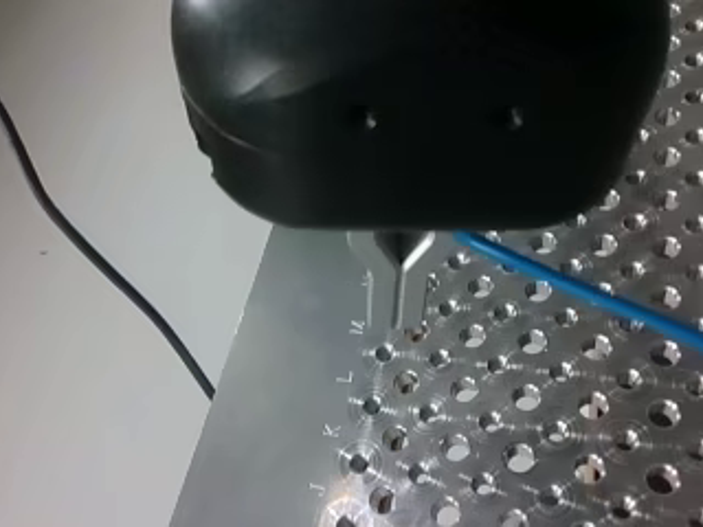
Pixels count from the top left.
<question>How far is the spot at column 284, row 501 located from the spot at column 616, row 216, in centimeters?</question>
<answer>Roughly 15.4 cm.</answer>
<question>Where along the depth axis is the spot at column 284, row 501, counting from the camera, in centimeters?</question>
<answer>I'd say 22.0 cm.</answer>
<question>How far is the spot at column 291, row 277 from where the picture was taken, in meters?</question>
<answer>That's 0.269 m.</answer>
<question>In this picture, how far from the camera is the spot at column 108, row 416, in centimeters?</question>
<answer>About 26.4 cm.</answer>
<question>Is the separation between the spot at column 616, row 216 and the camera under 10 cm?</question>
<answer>Nope</answer>
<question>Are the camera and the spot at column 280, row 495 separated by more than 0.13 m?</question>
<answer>Yep</answer>
